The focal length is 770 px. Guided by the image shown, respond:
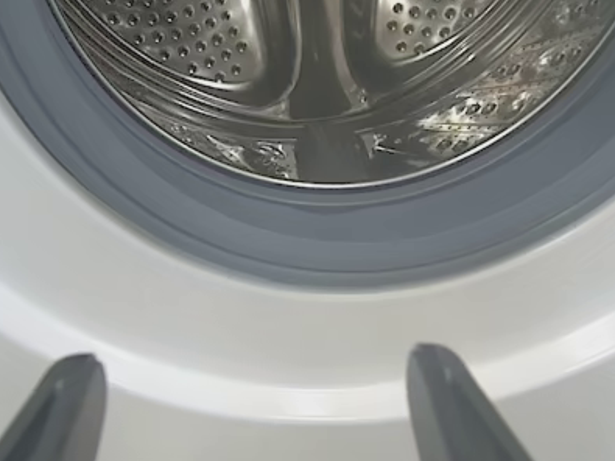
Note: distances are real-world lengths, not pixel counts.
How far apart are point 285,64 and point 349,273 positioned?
318 millimetres

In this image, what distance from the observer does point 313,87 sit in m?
0.654

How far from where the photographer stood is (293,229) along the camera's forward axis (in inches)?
14.53

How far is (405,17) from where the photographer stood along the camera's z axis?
0.627 m

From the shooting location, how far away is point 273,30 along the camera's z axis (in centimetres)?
63.3

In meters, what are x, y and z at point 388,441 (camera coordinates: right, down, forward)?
(0.044, 0.116, 0.428)

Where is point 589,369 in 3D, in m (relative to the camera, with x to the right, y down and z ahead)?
(0.147, 0.073, 0.409)

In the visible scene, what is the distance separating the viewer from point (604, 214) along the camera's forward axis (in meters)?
0.373

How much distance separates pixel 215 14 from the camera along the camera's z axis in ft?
2.037

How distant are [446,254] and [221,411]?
0.141 meters

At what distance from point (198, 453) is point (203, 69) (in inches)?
13.57

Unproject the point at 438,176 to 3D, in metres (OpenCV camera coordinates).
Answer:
(0.066, -0.027, 0.394)

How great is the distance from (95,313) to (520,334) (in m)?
0.218

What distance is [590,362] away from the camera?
16.01 inches

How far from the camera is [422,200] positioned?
38.4cm

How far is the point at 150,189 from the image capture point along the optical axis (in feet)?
1.106
